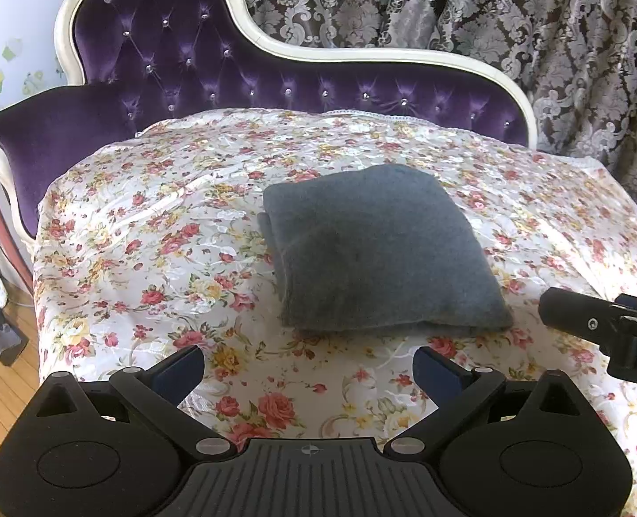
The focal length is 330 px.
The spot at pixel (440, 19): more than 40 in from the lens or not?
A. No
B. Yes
A
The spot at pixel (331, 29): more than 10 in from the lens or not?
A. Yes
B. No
A
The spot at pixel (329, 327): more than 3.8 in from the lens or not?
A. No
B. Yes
B
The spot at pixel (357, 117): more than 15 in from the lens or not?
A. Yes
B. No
A
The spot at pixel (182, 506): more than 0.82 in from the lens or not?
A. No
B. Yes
B
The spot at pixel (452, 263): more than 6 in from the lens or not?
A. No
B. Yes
B
